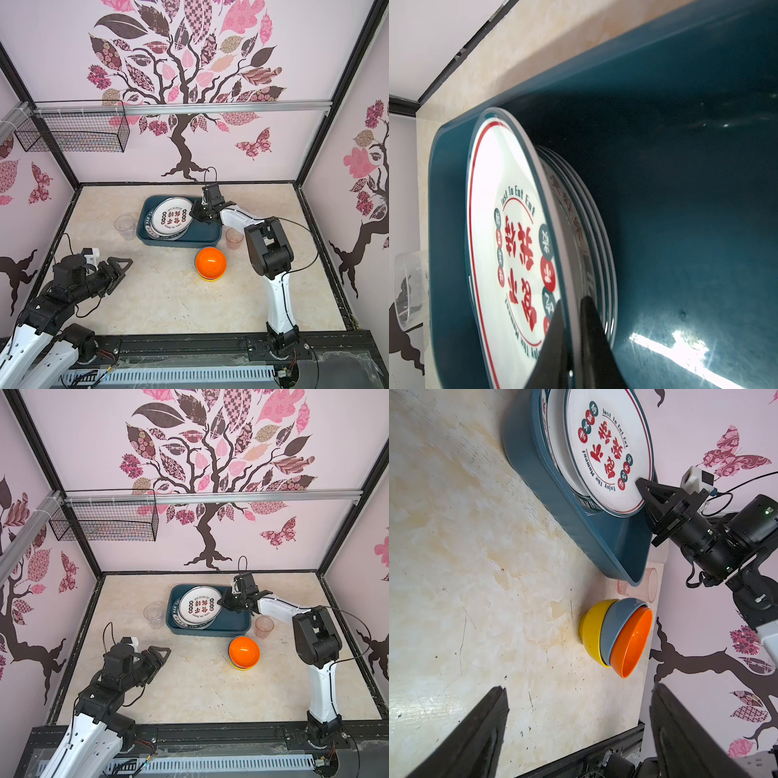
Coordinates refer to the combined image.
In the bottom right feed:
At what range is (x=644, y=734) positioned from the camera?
784 mm

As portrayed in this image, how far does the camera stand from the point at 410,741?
191 mm

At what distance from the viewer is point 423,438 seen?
0.18 meters

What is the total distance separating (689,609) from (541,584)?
27.53 inches

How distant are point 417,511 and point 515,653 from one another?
0.18 metres

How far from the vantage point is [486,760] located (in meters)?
0.08

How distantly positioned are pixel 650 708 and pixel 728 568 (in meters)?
0.32

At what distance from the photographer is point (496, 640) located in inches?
10.02

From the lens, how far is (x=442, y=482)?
0.19 meters

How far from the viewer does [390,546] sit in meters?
0.17

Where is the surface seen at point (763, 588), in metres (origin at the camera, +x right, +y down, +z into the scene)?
(0.245, 0.006, 0.306)

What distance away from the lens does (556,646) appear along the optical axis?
0.35m

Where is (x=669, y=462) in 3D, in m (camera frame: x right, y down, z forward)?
(0.277, -0.364, 0.694)

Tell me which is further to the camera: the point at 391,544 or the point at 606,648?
the point at 606,648

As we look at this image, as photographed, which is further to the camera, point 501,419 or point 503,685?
point 503,685

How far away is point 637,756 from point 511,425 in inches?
35.08
